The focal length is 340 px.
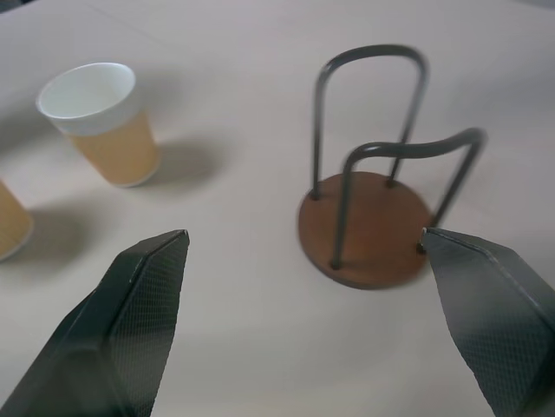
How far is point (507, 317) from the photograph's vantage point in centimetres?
6.7

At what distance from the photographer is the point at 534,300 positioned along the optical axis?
0.204 feet

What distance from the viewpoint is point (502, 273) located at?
6.9 centimetres

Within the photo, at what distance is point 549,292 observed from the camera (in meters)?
0.06

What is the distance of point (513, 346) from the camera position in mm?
65

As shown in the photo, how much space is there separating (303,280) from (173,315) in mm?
170

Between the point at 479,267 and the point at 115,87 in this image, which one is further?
the point at 115,87

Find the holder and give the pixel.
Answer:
[364, 227]

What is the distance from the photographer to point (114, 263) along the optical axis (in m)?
0.07

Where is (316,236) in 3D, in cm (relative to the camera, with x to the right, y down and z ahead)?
(3.3, 2.1, 25.9)

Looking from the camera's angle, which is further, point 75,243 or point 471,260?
point 75,243

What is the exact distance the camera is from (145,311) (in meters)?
0.07

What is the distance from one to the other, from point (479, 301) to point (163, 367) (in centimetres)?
7.3

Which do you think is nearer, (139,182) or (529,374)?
(529,374)

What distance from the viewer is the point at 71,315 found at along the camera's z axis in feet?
0.20

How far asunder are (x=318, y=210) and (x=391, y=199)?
0.06 m

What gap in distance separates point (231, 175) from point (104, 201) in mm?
116

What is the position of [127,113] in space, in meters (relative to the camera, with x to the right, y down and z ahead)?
(-0.111, -0.072, 0.260)
